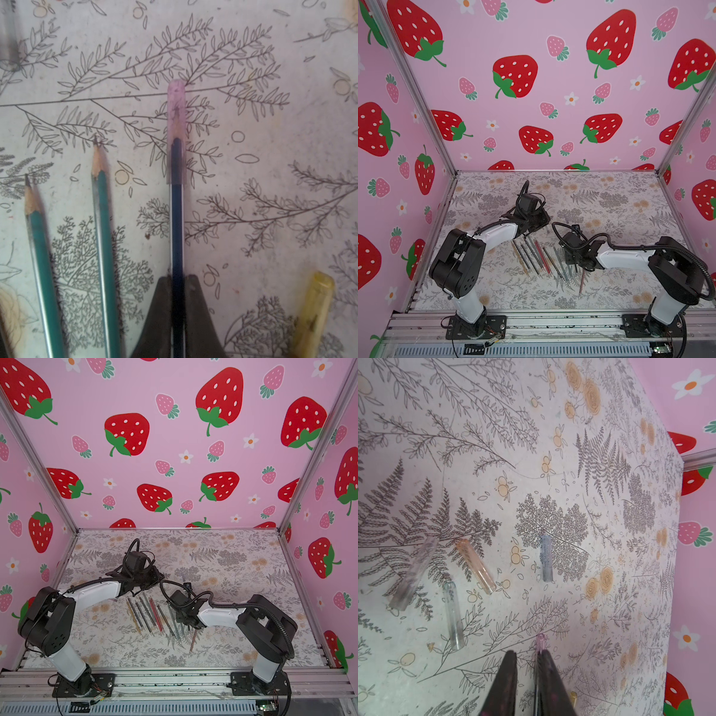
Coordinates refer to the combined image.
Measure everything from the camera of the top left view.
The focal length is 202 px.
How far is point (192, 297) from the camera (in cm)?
7.8
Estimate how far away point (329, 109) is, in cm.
10.0
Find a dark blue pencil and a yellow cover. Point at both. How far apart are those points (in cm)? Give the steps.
Dark blue pencil: at (176, 223), depth ≈ 9.8 cm
Yellow cover: at (312, 313), depth ≈ 9.4 cm
Gap across the image ≈ 7.4 cm
Depth gap = 9.8 - 9.4 = 0.4 cm
Distance = √(gap across the image² + depth gap²) = √(7.4² + 0.4²) = 7.4 cm
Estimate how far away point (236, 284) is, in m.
0.097
